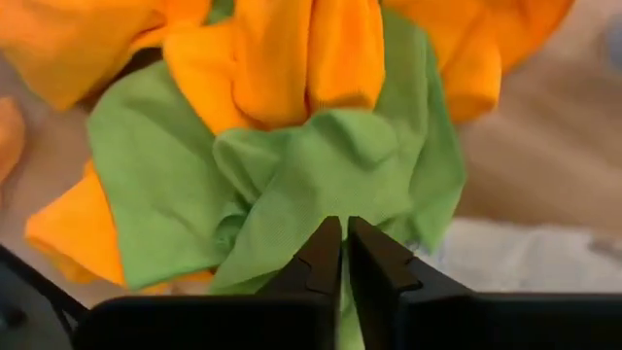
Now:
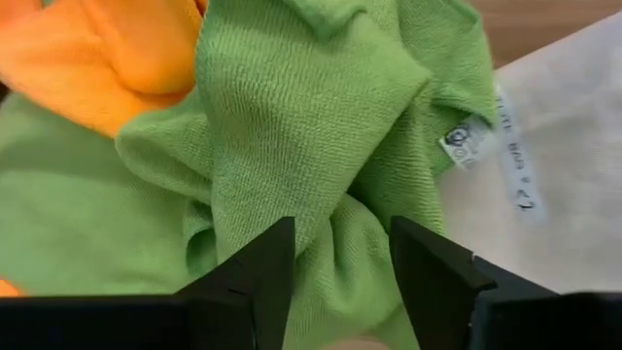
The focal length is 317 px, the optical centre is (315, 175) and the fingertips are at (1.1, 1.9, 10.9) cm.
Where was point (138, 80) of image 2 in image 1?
[244, 103]
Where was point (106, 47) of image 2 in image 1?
[235, 70]
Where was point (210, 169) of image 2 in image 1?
[262, 187]
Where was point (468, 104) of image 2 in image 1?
[424, 233]
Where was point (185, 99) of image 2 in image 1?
[268, 132]
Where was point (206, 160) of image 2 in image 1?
[262, 181]
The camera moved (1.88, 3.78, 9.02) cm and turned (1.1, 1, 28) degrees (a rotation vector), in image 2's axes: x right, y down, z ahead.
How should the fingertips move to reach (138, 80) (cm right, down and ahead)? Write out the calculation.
Same point in image 1: (244, 103)
Lens distortion: small
Corrected for the turn = (244, 103) rotated by (-1.1, -1, -28) degrees = (214, 152)
Shift in x = 214 − 138 = 76 px
Pixels from centre = 214 − 315 = -101 px
Depth = (focal length × move right − pixels from centre × move ahead) / shift = (317 × 1.88 − (-101) × 9.02) / 76 = (595.96 − (-911.02)) / 76 = 1506.98 / 76 = 19.8 cm
Right of the camera ≈ -11.2 cm
Down from the camera ≈ -6.1 cm
From the fingertips = (right, down, depth) − fingertips = (-11.2, -6.1, 19.8) − (1.1, 1.9, 10.9) = (-12.3, -8.0, 8.9) cm
Between the fingers? no
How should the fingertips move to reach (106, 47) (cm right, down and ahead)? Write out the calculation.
Same point in image 1: (235, 70)
Lens distortion: small
Corrected for the turn = (235, 70) rotated by (-1.1, -1, -28) degrees = (191, 127)
Shift in x = 191 − 106 = 85 px
Pixels from centre = 191 − 315 = -124 px
Depth = (focal length × move right − pixels from centre × move ahead) / shift = (317 × 1.88 − (-124) × 9.02) / 85 = (595.96 − (-1118.48)) / 85 = 1714.44 / 85 = 20.2 cm
Right of the camera ≈ -13.5 cm
Down from the camera ≈ -8.3 cm
From the fingertips = (right, down, depth) − fingertips = (-13.5, -8.3, 20.2) − (1.1, 1.9, 10.9) = (-14.6, -10.2, 9.3) cm
Between the fingers? no
